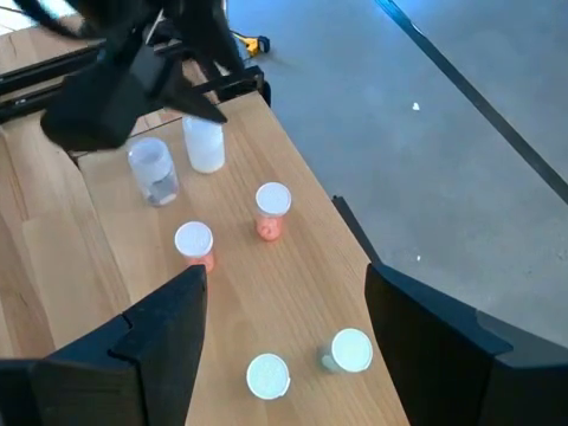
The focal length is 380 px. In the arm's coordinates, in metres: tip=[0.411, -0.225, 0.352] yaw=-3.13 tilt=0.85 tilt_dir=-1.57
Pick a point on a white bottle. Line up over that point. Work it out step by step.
White bottle: pixel (205, 141)
Going straight down, the gripper lands at: (269, 354)
Error right in the image ≈ -0.052 m
Error up in the image ≈ 0.169 m
Image right, in the arm's axes = (cos(yaw), sin(yaw)) = (cos(-3.13), sin(-3.13)) = (-1.000, -0.012)
Image up, in the arm's axes = (-sin(yaw), cos(yaw)) = (0.012, -1.000)
Move = error right × image right + error up × image up = -0.052 × (-1.000, -0.012) + 0.169 × (0.012, -1.000) = (0.054, -0.168) m
Target = tip + move = (0.411, -0.225) + (0.054, -0.168) = (0.465, -0.393) m
Distance to move = √(0.054² + (-0.168)²) = 0.176 m
Lined up to begin with (within 0.02 m)? 0.176 ≥ 0.02, so no
